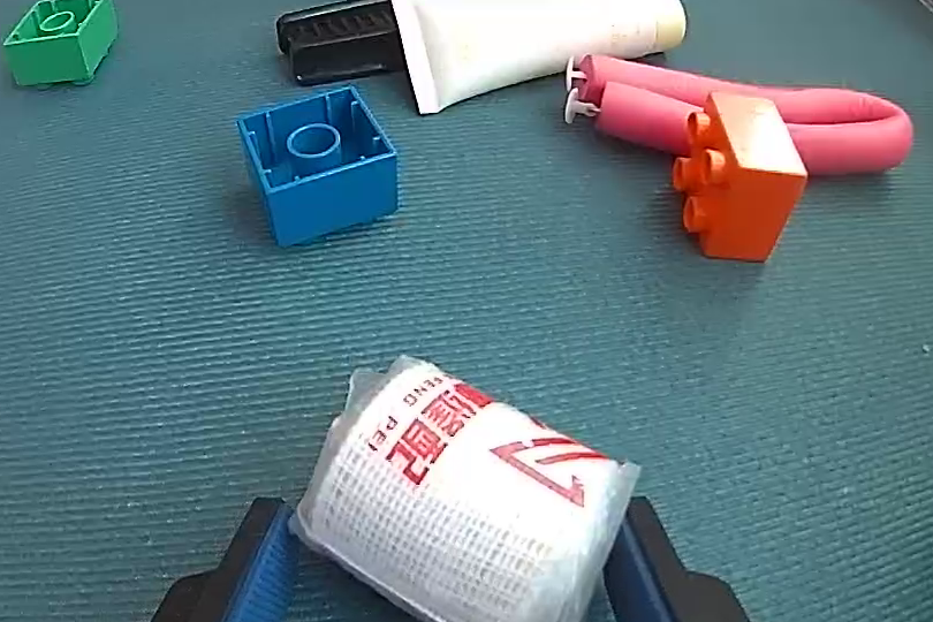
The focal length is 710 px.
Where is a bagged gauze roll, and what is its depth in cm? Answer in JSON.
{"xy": [464, 509], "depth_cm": 9.6}
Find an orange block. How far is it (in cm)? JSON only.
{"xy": [740, 181], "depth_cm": 15.4}
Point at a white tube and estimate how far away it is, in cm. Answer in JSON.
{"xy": [464, 46], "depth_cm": 20.2}
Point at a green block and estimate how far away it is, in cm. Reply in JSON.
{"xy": [55, 46], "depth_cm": 19.7}
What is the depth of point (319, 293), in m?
0.16
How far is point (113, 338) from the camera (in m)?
0.15
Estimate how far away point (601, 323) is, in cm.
16.1
